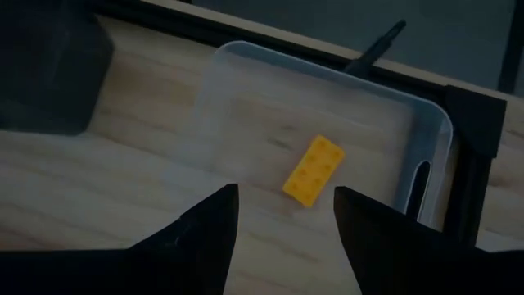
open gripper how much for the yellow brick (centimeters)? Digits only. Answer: 3.2
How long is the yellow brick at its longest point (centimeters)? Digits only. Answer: 6.5
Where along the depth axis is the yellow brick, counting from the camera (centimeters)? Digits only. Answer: 25.5
